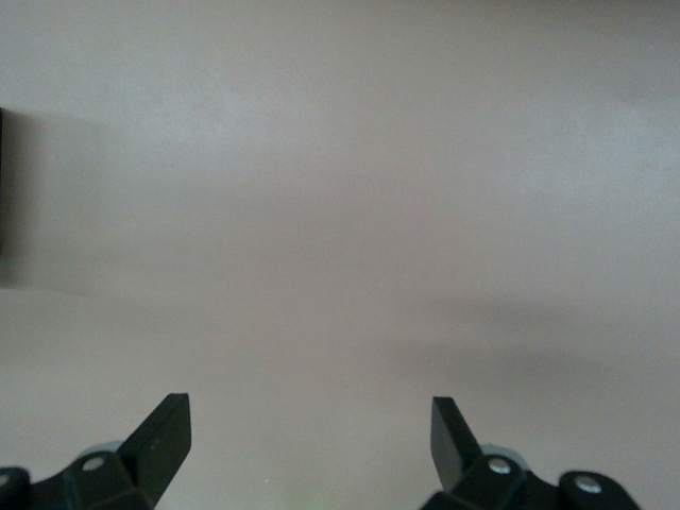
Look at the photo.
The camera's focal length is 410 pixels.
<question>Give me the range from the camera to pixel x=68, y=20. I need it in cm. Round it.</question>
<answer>54 cm</answer>
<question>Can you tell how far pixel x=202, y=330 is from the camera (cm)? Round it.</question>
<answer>60 cm</answer>
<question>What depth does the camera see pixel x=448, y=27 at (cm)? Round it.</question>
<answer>52 cm</answer>
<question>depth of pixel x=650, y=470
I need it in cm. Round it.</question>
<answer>60 cm</answer>
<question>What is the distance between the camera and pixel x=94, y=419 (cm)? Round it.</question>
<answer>63 cm</answer>
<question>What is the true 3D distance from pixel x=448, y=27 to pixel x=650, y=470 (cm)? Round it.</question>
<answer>69 cm</answer>
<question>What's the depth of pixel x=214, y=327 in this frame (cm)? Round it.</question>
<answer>60 cm</answer>
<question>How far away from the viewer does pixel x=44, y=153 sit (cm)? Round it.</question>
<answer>57 cm</answer>
